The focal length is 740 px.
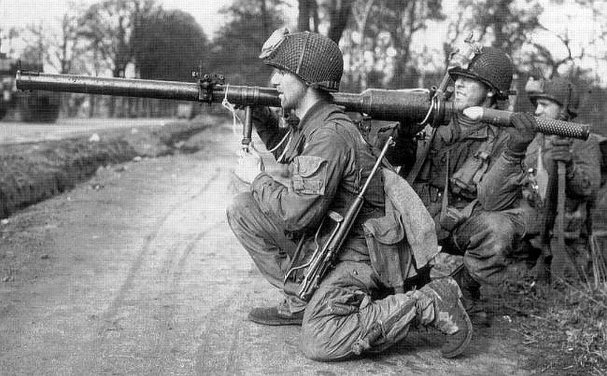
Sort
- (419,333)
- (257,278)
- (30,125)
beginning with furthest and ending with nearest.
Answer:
(30,125), (257,278), (419,333)

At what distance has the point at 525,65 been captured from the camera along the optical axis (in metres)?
11.9

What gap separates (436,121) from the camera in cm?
481

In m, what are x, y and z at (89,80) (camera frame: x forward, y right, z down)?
(4.95, -1.43, -0.71)

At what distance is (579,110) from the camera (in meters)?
10.0

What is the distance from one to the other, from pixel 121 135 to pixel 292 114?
1582 centimetres

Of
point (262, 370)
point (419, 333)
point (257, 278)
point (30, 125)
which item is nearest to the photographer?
point (262, 370)

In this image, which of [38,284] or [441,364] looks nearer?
[441,364]

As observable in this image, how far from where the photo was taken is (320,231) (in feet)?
14.8

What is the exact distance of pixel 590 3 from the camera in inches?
381

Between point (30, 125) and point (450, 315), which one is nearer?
point (450, 315)

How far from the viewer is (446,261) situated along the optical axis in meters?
6.80

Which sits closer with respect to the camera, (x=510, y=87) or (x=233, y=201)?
(x=233, y=201)

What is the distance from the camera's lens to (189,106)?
141ft

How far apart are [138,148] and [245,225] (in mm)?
14533

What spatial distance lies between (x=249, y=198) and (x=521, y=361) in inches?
77.1

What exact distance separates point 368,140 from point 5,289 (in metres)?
2.87

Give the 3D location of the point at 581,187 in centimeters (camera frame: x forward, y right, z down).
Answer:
(643, 241, 0)

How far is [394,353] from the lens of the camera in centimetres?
452

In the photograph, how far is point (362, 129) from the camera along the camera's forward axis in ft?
16.3

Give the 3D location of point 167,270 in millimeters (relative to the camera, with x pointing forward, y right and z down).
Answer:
(6184, -1131, 691)

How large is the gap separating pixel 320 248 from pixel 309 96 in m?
0.94

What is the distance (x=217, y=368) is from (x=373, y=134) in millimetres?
2067
